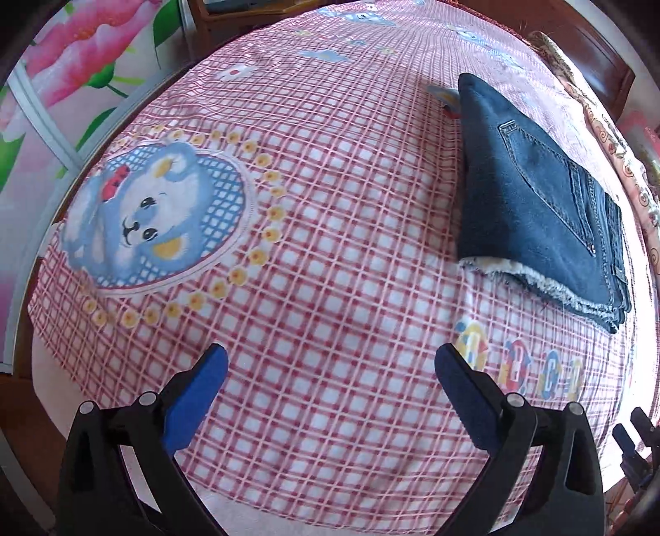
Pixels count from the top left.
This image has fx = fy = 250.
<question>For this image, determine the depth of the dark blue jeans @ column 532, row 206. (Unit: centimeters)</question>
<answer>Roughly 13 centimeters</answer>
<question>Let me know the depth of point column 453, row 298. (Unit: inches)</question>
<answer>Roughly 6 inches</answer>
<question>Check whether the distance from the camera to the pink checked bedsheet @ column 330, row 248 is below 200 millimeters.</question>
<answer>Yes</answer>
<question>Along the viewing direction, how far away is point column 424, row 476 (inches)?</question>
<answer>Roughly 4 inches</answer>
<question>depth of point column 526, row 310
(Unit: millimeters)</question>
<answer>Roughly 145 millimeters</answer>
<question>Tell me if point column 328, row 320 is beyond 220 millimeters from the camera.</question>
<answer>No</answer>
